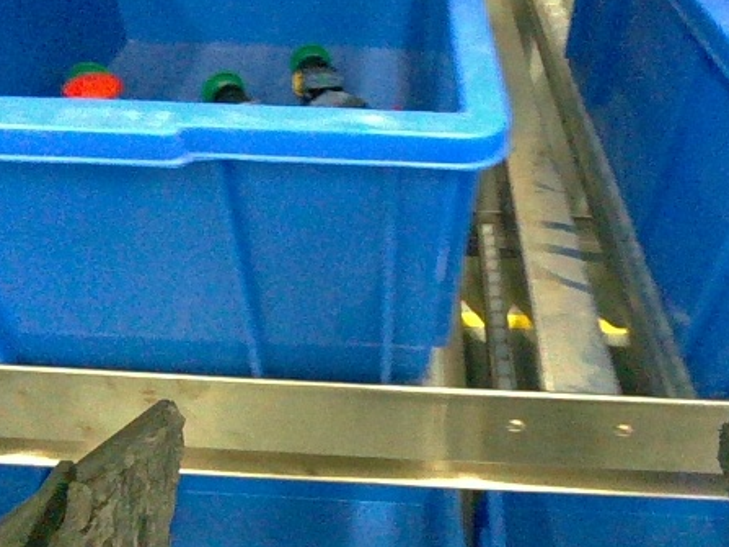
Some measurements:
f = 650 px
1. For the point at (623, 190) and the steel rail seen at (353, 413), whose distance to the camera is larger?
point at (623, 190)
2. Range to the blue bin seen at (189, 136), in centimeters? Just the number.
22.6
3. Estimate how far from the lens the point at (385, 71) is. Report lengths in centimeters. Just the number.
62.7
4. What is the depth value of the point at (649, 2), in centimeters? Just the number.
41.9
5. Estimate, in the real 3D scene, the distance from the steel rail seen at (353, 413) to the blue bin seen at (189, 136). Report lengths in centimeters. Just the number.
14.3
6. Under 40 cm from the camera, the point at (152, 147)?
yep
